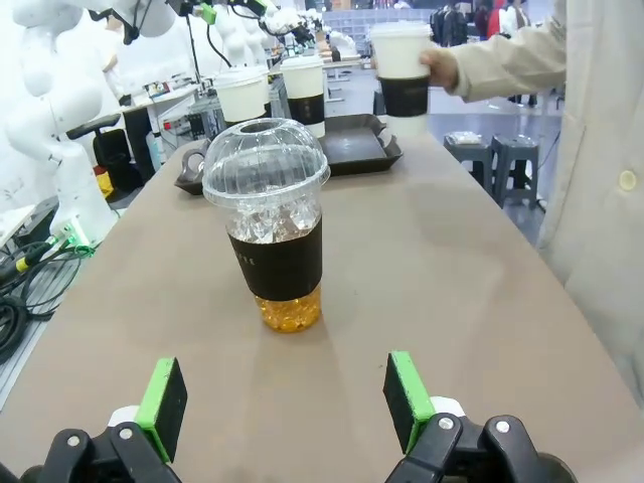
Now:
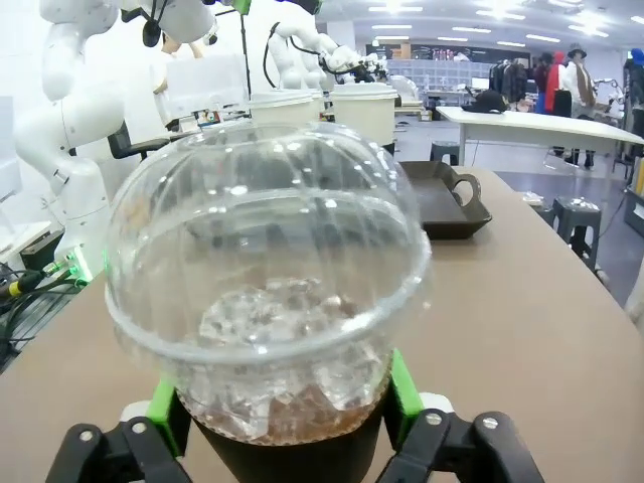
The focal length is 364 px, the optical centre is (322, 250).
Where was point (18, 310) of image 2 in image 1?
[26, 283]
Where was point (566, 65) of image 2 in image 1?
[506, 10]
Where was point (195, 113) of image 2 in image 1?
[146, 86]
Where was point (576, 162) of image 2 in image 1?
[519, 101]
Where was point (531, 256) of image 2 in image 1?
[434, 178]
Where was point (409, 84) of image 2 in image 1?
[346, 39]
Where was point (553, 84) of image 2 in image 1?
[494, 28]
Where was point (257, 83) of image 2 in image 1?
[202, 51]
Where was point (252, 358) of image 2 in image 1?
[268, 195]
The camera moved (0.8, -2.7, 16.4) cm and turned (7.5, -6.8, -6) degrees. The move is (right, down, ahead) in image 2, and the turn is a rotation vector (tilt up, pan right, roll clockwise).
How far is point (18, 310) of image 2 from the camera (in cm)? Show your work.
Match in image 1: (26, 283)
Lens distortion: too large to triangulate
Depth by eye ~ 57.2 cm
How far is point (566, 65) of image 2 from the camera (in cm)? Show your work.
Match in image 1: (506, 10)
Lens distortion: too large to triangulate
Depth by eye ~ 390.0 cm
